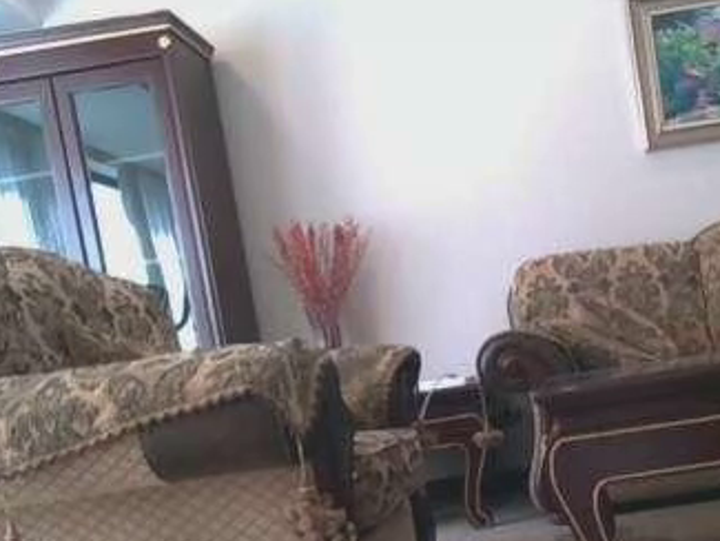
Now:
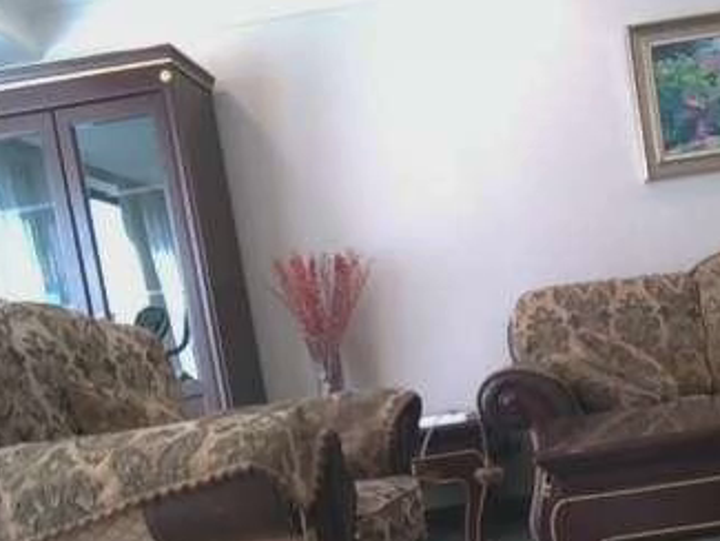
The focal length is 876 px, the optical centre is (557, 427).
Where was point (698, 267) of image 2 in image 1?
[699, 235]
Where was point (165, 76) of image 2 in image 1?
[163, 42]
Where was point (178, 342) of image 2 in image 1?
[177, 319]
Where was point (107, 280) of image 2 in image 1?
[106, 253]
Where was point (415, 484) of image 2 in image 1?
[413, 435]
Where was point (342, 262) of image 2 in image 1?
[341, 232]
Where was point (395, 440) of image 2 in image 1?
[393, 392]
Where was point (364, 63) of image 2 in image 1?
[363, 32]
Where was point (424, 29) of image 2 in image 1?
out of view
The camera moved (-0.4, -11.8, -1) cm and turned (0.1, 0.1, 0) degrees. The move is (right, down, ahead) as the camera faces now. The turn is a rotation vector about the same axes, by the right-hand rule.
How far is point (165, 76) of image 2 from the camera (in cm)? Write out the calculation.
Match in image 1: (163, 42)
Lens distortion: small
Corrected for the turn = (163, 42) rotated by (-0.1, -0.1, 0) degrees = (161, 44)
Parallax in y = 44 − 76 = -32 px
Pixels from centre = 44 − 427 = -383 px
Depth = (focal length × move down − pixels from centre × move ahead) ÷ parallax = (876 × (-11.8) − (-383) × (-1)) ÷ (-32) = (-10336.8 − 383) ÷ (-32) = -10719.8 ÷ (-32) = 335.0 cm
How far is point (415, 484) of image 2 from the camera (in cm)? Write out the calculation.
Match in image 1: (413, 435)
Lens distortion: small
Corrected for the turn = (413, 435) rotated by (-0.1, -0.1, 0) degrees = (411, 437)
Parallax in y = 437 − 484 = -47 px
Pixels from centre = 437 − 427 = 10 px
Depth = (focal length × move down − pixels from centre × move ahead) ÷ parallax = (876 × (-11.8) − 10 × (-1)) ÷ (-47) = (-10336.8 − (-10)) ÷ (-47) = -10326.8 ÷ (-47) = 219.7 cm
